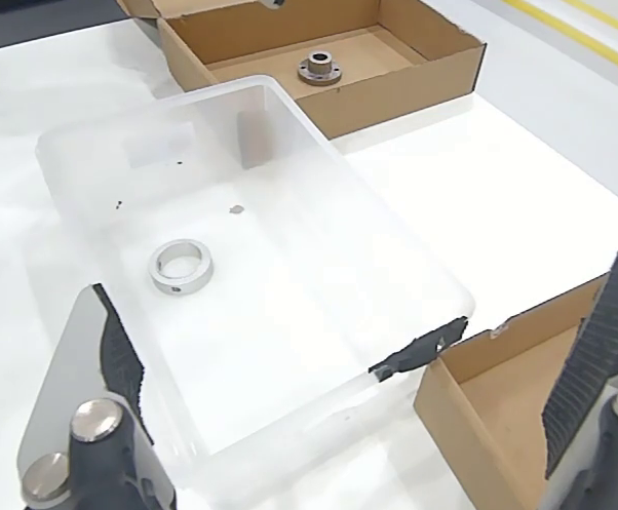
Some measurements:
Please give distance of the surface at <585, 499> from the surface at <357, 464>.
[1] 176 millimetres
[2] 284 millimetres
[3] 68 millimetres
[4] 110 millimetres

2

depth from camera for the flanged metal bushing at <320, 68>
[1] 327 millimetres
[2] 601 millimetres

2

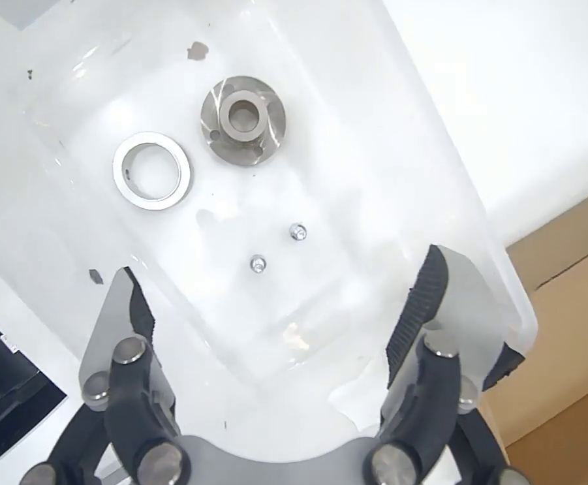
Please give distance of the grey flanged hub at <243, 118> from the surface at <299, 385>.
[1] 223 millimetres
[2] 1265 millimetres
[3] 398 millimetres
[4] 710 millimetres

1

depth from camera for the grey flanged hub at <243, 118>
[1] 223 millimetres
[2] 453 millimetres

1

